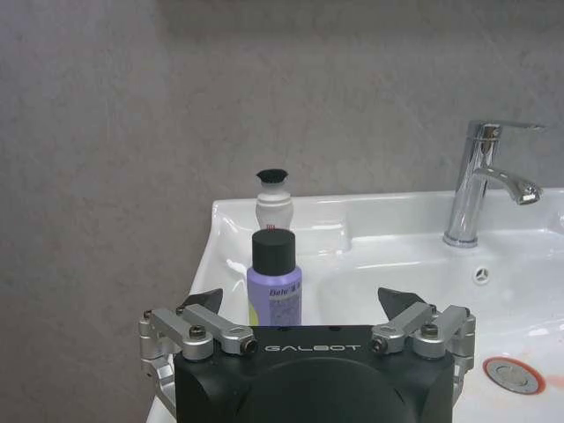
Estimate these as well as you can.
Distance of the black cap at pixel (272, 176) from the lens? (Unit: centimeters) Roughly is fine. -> Estimated at 38 cm.
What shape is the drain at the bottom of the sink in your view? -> The drain is round.
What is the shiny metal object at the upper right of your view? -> A chrome faucet
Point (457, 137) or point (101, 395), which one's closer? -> Point (457, 137), I think.
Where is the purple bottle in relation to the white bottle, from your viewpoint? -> The purple bottle is in front of the white bottle.
